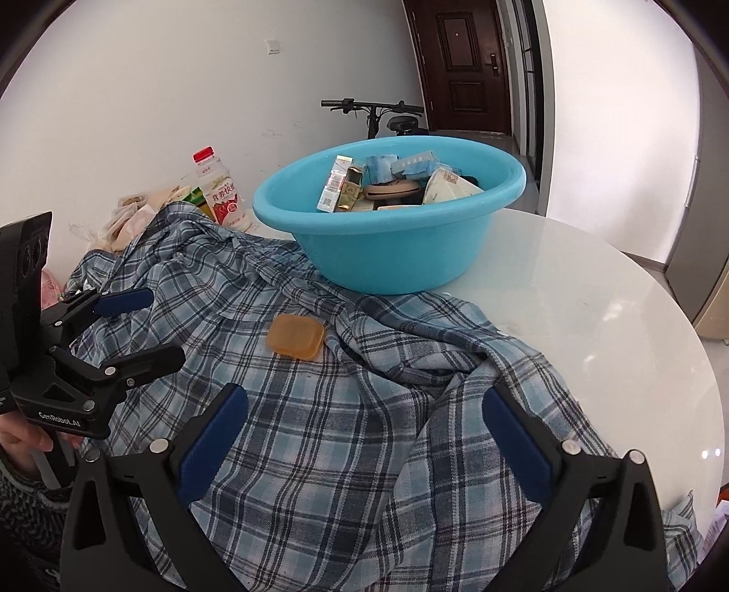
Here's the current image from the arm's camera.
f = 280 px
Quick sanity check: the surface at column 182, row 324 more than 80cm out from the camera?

nope

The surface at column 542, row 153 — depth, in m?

Estimated at 1.755m.

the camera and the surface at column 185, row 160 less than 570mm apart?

nope

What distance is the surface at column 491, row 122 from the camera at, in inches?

116.0in.

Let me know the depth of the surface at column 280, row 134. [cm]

Its depth is about 111.5cm.

